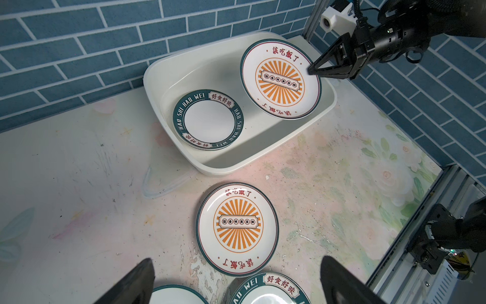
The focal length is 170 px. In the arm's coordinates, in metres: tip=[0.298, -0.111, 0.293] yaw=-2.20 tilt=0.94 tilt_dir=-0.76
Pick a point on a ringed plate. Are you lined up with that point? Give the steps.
Ringed plate: pixel (237, 222)
Spot straight below the gripper: (213, 254)
Error right in the picture: about 0.047 m
Error up in the picture: about 0.059 m
Picture right, in the arm's axes = (cos(yaw), sin(yaw)) = (cos(-2.20), sin(-2.20)) = (-0.589, -0.808)
Picture up, in the arm's axes = (-sin(yaw), cos(yaw)) = (0.808, -0.589)
Move = error right * picture right + error up * picture up = 0.047 * (-0.589, -0.808) + 0.059 * (0.808, -0.589) = (0.020, -0.073) m
Goal = tip + move = (0.298, -0.111) + (0.020, -0.073) = (0.318, -0.184) m
Distance to move = sqrt(0.020^2 + (-0.073)^2) = 0.076 m
Lined up (within 0.02 m)? 0.076 >= 0.02, so no
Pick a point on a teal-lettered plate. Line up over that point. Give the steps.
Teal-lettered plate: pixel (208, 115)
Spot straight below the gripper: (213, 254)
Error right in the picture: about -0.034 m
Error up in the picture: about 0.310 m
Picture right, in the arm's axes = (cos(yaw), sin(yaw)) = (cos(-2.20), sin(-2.20)) = (-0.589, -0.808)
Picture up, in the arm's axes = (-sin(yaw), cos(yaw)) = (0.808, -0.589)
Move = error right * picture right + error up * picture up = -0.034 * (-0.589, -0.808) + 0.310 * (0.808, -0.589) = (0.271, -0.155) m
Goal = tip + move = (0.298, -0.111) + (0.271, -0.155) = (0.569, -0.266) m
Distance to move = sqrt(0.271^2 + (-0.155)^2) = 0.312 m
Already lined up (within 0.02 m)? 0.312 >= 0.02, so no
